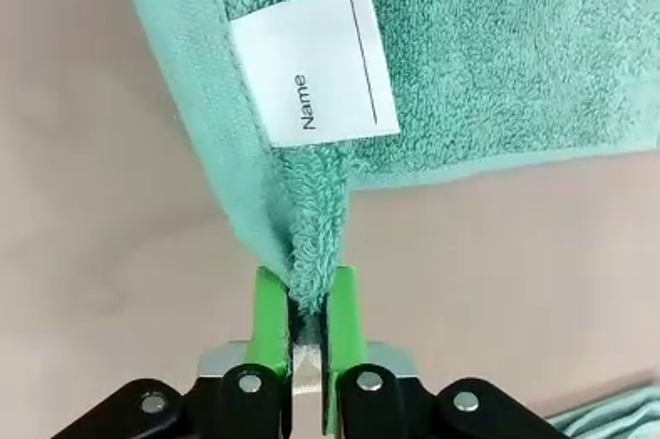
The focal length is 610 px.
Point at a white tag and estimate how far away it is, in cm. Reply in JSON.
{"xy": [310, 51], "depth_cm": 13.0}
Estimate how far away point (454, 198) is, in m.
0.253
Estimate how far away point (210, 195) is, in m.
0.231
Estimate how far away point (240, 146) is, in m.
0.137
